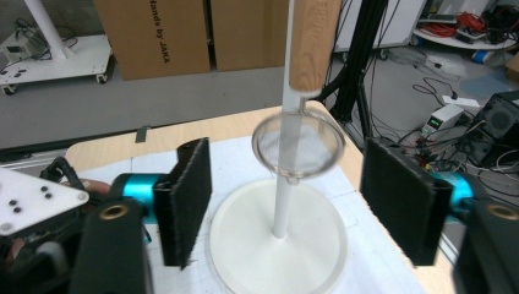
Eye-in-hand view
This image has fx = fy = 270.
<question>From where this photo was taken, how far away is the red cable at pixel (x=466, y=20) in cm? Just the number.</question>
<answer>216</answer>
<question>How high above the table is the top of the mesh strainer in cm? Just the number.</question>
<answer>27</answer>
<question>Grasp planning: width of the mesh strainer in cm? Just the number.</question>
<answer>7</answer>
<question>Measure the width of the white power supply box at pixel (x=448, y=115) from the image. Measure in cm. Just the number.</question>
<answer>11</answer>
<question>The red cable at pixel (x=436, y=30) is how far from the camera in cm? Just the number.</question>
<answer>224</answer>
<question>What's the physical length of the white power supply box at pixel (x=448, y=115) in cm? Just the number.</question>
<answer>25</answer>
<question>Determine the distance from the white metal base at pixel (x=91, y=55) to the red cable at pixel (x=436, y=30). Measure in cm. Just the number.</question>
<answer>274</answer>
